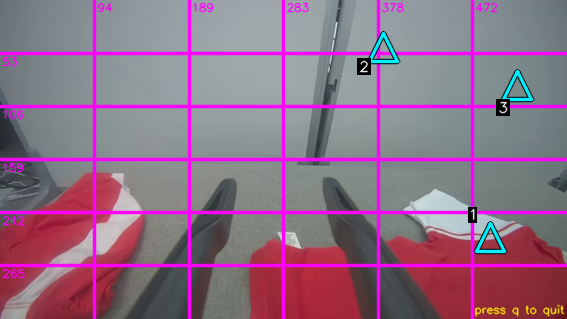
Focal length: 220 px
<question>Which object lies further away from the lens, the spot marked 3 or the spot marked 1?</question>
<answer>The spot marked 3, it's more distant.</answer>
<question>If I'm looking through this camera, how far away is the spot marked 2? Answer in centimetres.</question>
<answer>Close to 59.3 cm.</answer>
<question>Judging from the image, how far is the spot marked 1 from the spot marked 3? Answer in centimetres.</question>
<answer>67.8 cm or so.</answer>
